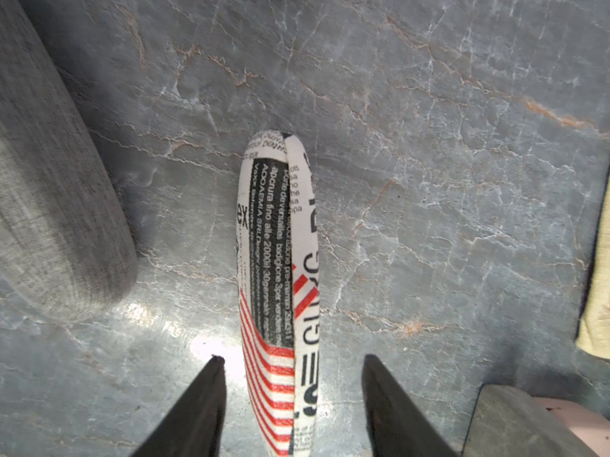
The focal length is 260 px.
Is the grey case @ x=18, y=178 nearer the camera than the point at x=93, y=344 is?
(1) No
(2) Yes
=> 2
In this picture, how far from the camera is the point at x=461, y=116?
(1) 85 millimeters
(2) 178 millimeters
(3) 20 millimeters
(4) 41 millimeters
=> 2
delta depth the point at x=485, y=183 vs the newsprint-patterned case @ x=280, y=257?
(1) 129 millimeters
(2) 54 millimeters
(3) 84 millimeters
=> 3
